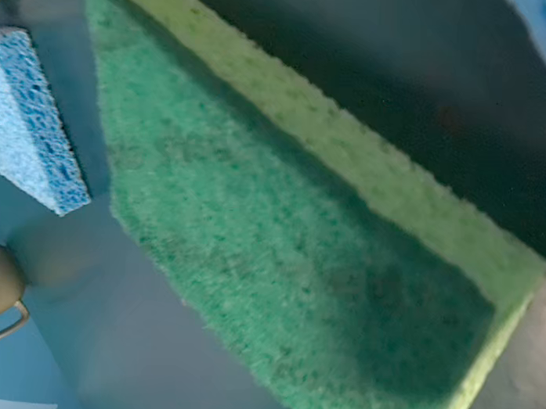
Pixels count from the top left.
Q: How far back from the lens is the spot at pixel (x=450, y=234)? Round it.
A: 0.08m.
Q: does the spot at pixel (x=29, y=60) sit closer to the lens than the spot at pixel (x=124, y=127) does
A: Nope.
Q: Does the gap between the lens and the spot at pixel (x=410, y=126) exceed 0.05m?
A: Yep.
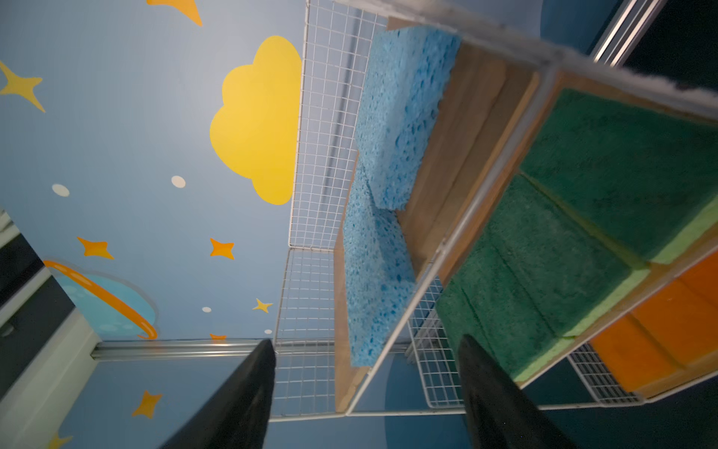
Q: How far back from the lens is the spot at pixel (x=565, y=341)? Round it.
A: 0.19m.
Q: does the spot at pixel (x=254, y=301) sit closer to the lens than the spot at pixel (x=530, y=119) does
A: Nope.
Q: Does the gap between the lens and the spot at pixel (x=590, y=310) exceed 0.08m?
A: Yep.
